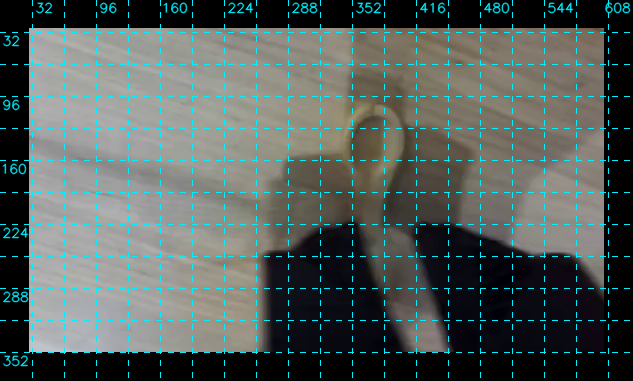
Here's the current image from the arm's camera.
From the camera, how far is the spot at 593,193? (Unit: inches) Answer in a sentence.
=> Looking through the camera, the spot at 593,193 is about 8.2 inches away.
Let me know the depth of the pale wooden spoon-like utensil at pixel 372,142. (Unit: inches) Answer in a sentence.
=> Measured from the camera, the pale wooden spoon-like utensil at pixel 372,142 is 7.4 inches away.
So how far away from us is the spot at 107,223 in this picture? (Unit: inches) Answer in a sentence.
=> Seen from the camera, the spot at 107,223 lies at a depth of 7.7 inches.
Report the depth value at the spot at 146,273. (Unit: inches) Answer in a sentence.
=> The spot at 146,273 is at a depth of 8.3 inches.
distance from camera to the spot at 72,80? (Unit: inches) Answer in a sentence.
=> The z-distance from the camera to the spot at 72,80 is 6.5 inches.
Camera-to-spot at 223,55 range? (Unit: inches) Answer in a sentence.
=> The distance from the camera to the spot at 223,55 comes out to 6.5 inches.
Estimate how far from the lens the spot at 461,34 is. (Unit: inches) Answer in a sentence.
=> The spot at 461,34 is at a depth of 6.7 inches.
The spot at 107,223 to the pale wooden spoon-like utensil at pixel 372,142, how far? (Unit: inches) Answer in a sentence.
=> A straight line from the spot at 107,223 to the pale wooden spoon-like utensil at pixel 372,142 would be 4.9 inches long.
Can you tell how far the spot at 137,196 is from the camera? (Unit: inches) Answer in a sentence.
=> The distance from the camera to the spot at 137,196 comes out to 7.5 inches.
